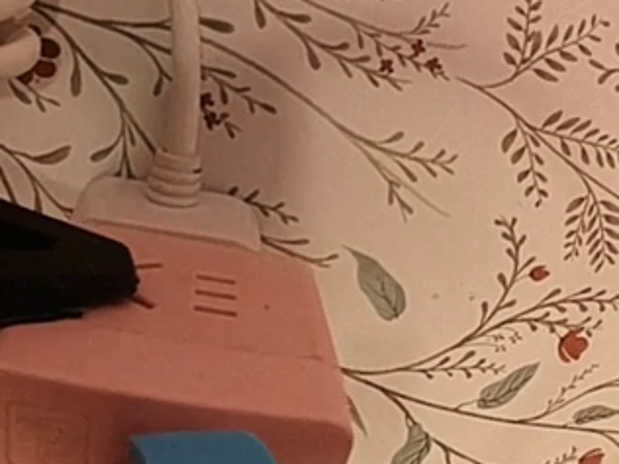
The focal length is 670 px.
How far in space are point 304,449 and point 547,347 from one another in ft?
0.45

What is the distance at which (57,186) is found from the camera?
17.2 centimetres

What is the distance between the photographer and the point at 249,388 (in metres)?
0.10

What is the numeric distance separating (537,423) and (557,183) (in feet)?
0.28

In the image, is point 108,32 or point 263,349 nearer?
point 263,349

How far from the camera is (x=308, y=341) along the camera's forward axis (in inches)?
4.57

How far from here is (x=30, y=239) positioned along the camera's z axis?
4.35 inches

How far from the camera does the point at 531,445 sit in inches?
8.80

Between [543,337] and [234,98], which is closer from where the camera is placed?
[234,98]

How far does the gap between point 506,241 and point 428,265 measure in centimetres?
2.5

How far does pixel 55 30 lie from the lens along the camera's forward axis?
0.519ft

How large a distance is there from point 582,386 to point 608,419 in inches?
0.90

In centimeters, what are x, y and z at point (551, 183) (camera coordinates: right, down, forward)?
(7.2, -1.4, 19.1)

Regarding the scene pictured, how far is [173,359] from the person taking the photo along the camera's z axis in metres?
0.10

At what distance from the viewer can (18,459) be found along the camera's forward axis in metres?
0.09

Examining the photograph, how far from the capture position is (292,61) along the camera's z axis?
170 mm

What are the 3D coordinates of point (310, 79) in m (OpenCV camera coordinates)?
(0.000, -0.040, 0.172)

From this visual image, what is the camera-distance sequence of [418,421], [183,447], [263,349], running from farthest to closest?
[418,421] > [263,349] > [183,447]

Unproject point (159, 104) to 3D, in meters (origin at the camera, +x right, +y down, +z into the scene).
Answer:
(-0.039, -0.033, 0.168)

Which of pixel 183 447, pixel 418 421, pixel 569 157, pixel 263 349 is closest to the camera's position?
pixel 183 447

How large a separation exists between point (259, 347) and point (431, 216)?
0.09 meters

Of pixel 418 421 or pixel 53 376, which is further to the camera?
pixel 418 421

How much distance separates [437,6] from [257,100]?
0.06 metres
